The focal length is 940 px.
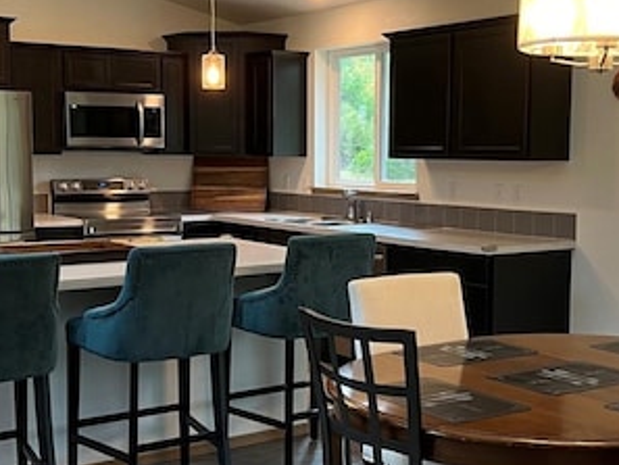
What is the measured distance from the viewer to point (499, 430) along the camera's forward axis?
2150 mm

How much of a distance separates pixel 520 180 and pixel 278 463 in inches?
91.6

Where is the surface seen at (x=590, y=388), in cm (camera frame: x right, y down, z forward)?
(76, 42, 252)

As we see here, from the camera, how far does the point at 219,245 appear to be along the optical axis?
3.55m

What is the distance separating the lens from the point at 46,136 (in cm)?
674

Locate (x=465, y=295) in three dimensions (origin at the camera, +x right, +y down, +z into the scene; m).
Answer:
(0.83, 0.33, 4.93)

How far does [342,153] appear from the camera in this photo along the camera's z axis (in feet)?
23.3

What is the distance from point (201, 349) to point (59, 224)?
323 centimetres

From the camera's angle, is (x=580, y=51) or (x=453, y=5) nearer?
(x=580, y=51)

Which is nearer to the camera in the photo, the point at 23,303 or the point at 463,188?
the point at 23,303

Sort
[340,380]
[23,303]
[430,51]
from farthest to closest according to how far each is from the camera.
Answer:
[430,51]
[23,303]
[340,380]

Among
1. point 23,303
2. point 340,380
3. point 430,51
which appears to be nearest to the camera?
point 340,380

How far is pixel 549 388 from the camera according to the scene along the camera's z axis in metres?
2.53

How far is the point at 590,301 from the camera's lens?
198 inches

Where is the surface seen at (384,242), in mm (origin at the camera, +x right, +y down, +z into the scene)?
(431, 61, 5358)

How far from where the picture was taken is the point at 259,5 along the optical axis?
23.3 ft

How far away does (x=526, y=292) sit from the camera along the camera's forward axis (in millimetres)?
4942

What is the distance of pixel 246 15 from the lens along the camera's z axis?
7513 mm

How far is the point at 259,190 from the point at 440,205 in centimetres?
211

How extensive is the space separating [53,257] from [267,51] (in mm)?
4289

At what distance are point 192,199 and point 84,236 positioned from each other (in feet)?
3.93

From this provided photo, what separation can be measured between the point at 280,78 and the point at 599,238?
3014 mm
